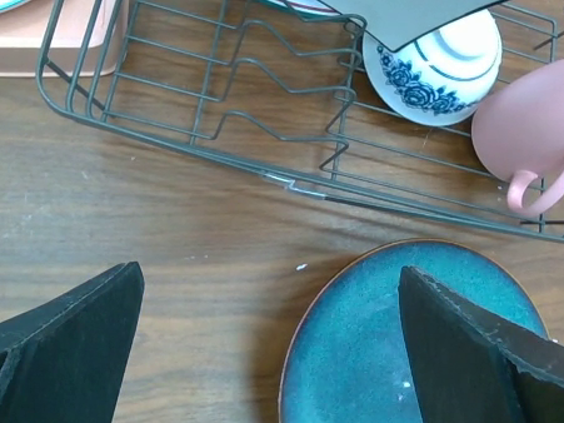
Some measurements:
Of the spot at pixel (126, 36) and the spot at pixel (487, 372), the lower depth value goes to the spot at pixel (487, 372).
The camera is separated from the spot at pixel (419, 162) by 16.4 in.
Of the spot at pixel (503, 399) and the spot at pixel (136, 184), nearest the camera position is the spot at pixel (503, 399).
